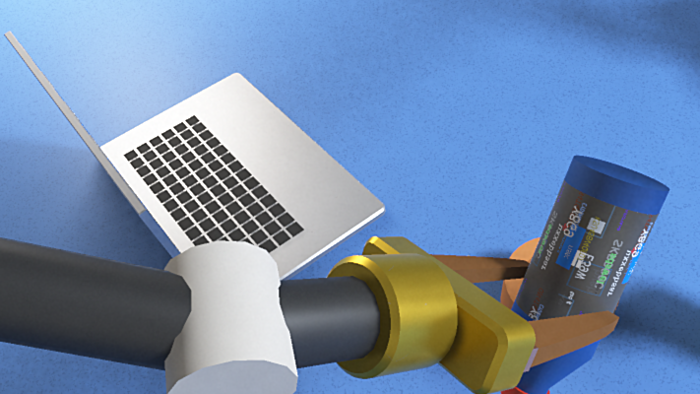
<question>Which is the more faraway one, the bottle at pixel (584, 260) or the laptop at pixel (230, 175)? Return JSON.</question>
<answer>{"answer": "laptop"}</answer>
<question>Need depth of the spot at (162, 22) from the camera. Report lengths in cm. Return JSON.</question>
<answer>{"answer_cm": 110.3}</answer>
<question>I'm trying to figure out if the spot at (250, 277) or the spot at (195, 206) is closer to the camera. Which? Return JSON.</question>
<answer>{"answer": "spot at (250, 277)"}</answer>
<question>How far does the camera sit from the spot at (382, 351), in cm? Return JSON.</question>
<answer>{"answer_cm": 31.4}</answer>
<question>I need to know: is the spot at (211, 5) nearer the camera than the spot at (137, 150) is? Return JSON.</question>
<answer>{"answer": false}</answer>
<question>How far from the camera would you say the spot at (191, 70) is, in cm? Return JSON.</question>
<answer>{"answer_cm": 101.8}</answer>
